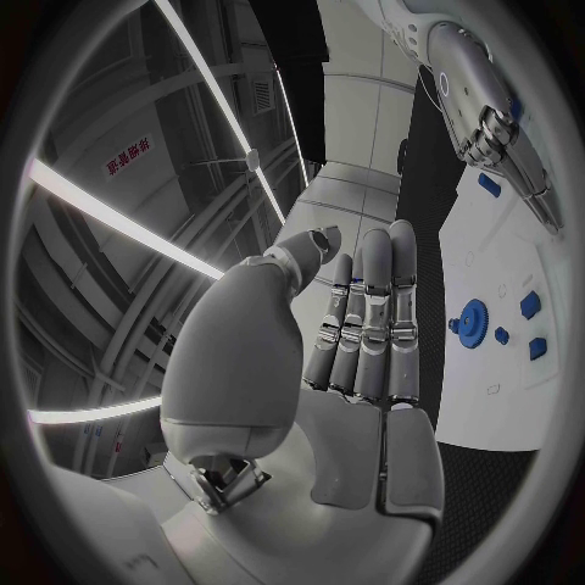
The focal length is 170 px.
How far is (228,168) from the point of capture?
8.356 feet

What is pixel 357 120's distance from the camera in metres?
1.177

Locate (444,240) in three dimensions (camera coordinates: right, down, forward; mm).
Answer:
(304, -86, 255)

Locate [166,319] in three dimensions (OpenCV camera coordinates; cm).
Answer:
(-163.5, 27.3, 173.9)

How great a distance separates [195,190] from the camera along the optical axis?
2.223 meters

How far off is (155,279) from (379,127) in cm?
250.1

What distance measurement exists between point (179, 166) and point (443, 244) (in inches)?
113.86

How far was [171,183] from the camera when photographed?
1559mm

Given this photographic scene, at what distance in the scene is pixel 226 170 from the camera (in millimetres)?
2527

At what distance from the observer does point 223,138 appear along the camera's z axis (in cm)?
223.7

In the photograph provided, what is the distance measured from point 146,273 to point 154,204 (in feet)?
2.151

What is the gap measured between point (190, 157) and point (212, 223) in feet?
3.268

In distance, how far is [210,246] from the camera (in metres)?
2.478

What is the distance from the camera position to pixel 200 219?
186.3 cm

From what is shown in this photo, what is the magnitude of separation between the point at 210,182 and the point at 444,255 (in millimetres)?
3156

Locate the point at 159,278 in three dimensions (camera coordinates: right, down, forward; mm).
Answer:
(-1458, -125, 1437)

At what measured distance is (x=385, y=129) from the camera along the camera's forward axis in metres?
1.091

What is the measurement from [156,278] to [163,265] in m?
0.143
